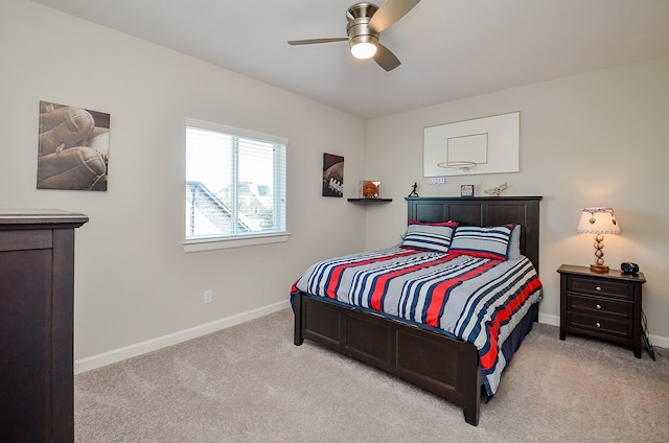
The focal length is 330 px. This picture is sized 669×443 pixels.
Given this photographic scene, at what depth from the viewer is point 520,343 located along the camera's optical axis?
9.50ft

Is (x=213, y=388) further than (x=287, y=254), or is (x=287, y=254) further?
(x=287, y=254)

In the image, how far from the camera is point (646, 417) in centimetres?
194

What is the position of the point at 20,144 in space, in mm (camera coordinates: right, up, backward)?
(-2059, 504, -2148)

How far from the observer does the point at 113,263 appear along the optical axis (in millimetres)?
2559

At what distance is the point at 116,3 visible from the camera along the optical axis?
219 centimetres

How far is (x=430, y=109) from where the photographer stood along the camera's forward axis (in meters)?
4.33

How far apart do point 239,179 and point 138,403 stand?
6.90 feet

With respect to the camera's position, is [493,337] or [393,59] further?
[393,59]

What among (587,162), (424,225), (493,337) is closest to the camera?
(493,337)

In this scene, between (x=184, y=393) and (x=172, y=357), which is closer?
(x=184, y=393)

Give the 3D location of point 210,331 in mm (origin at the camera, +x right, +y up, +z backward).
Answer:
(-1203, -1071, -3184)

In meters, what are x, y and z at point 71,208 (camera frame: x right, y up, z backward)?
(-1.88, 0.09, -2.34)

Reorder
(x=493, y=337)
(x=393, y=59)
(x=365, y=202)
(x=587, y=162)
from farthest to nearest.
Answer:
1. (x=365, y=202)
2. (x=587, y=162)
3. (x=393, y=59)
4. (x=493, y=337)

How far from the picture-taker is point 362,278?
8.16 feet

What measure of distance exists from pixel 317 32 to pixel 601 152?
9.59 ft

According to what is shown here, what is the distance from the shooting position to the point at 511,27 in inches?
95.5

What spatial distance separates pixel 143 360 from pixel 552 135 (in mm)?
4396

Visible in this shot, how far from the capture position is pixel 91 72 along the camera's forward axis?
7.96ft

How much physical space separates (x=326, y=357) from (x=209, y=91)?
264 centimetres

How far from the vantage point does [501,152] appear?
3781 millimetres

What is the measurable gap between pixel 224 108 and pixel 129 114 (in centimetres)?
87

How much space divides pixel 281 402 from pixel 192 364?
2.96 ft
